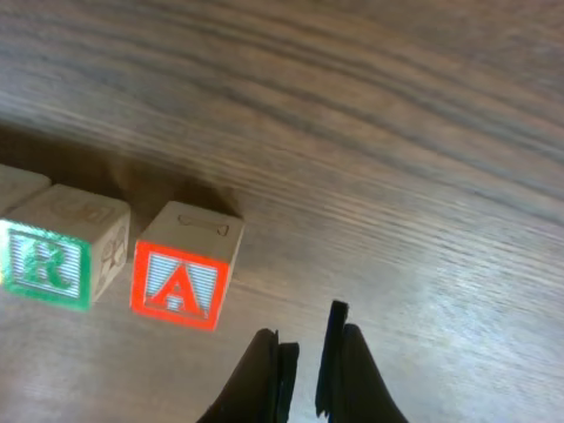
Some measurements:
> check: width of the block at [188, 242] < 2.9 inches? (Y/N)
Y
